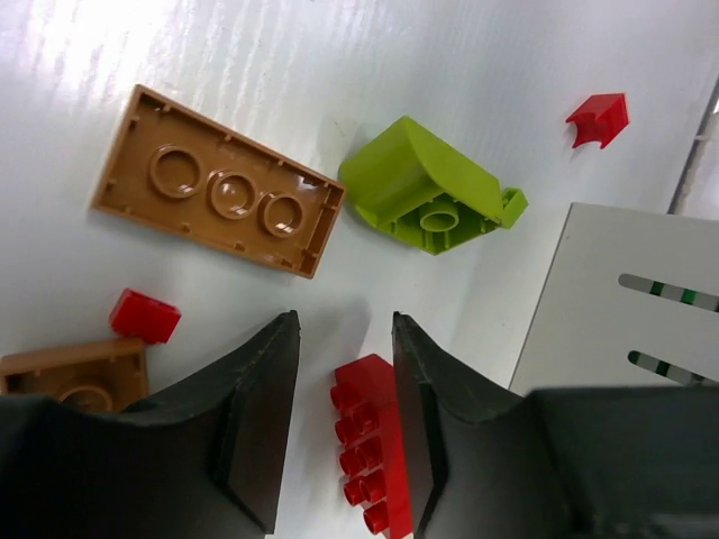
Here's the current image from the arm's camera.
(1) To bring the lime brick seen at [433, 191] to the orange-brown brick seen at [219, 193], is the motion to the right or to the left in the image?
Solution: left
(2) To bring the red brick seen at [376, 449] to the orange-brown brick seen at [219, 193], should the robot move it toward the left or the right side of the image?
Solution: left
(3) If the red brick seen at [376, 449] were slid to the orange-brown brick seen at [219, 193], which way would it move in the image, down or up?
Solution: up
